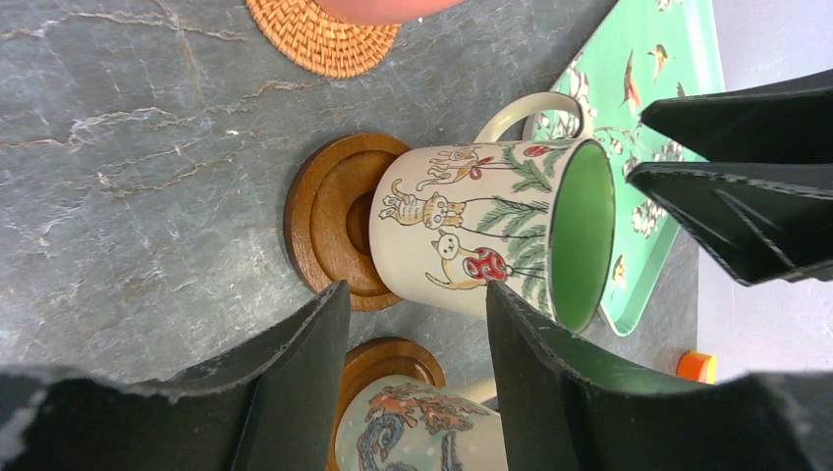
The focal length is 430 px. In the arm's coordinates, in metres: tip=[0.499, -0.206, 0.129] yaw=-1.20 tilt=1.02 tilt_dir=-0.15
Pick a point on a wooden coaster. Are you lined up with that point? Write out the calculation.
Wooden coaster: at (339, 176)
Going straight down, the gripper lands at: (294, 263)
Error right in the image ≈ 0.026 m
Error up in the image ≈ 0.049 m
Image right, in the arm's axes = (cos(yaw), sin(yaw)) = (cos(-1.20), sin(-1.20)) = (0.362, -0.932)
Image up, in the arm's axes = (-sin(yaw), cos(yaw)) = (0.932, 0.362)
Move = error right * image right + error up * image up = 0.026 * (0.362, -0.932) + 0.049 * (0.932, 0.362) = (0.055, -0.006) m
New position = tip + move = (0.499, -0.206) + (0.055, -0.006) = (0.554, -0.212) m
Length of the move = sqrt(0.055^2 + (-0.006)^2) = 0.055 m
Lined up (within 0.02 m)? 0.055 >= 0.02, so no
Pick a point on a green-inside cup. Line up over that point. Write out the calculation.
Green-inside cup: at (583, 225)
Going straight down, the gripper lands at: (294, 263)
Error right in the image ≈ 0.121 m
Error up in the image ≈ 0.022 m
Image right, in the arm's axes = (cos(yaw), sin(yaw)) = (cos(-1.20), sin(-1.20)) = (0.362, -0.932)
Image up, in the arm's axes = (-sin(yaw), cos(yaw)) = (0.932, 0.362)
Move = error right * image right + error up * image up = 0.121 * (0.362, -0.932) + 0.022 * (0.932, 0.362) = (0.064, -0.105) m
New position = tip + move = (0.499, -0.206) + (0.064, -0.105) = (0.563, -0.311) m
Length of the move = sqrt(0.064^2 + (-0.105)^2) = 0.123 m
Lined up already (within 0.02 m)? 0.123 >= 0.02, so no
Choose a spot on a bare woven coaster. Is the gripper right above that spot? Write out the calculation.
Bare woven coaster: at (334, 48)
Going straight down, the gripper lands at: (294, 263)
Error right in the image ≈ 0.023 m
Error up in the image ≈ 0.121 m
Image right, in the arm's axes = (cos(yaw), sin(yaw)) = (cos(-1.20), sin(-1.20)) = (0.362, -0.932)
Image up, in the arm's axes = (-sin(yaw), cos(yaw)) = (0.932, 0.362)
Move = error right * image right + error up * image up = 0.023 * (0.362, -0.932) + 0.121 * (0.932, 0.362) = (0.121, 0.022) m
New position = tip + move = (0.499, -0.206) + (0.121, 0.022) = (0.620, -0.184) m
Length of the move = sqrt(0.121^2 + 0.022^2) = 0.123 m
Lined up (within 0.02 m)? 0.123 >= 0.02, so no
